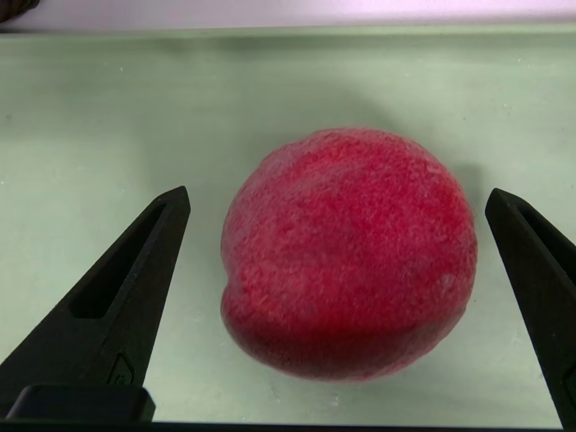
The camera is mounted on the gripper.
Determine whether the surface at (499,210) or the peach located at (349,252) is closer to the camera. peach located at (349,252)
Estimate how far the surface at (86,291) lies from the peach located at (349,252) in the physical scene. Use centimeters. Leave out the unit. 5.4
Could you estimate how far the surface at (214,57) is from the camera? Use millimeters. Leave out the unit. 147
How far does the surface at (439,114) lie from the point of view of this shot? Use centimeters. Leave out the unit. 13.3
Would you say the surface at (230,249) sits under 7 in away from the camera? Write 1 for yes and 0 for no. 1
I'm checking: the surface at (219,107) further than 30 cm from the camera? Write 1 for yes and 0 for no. 0
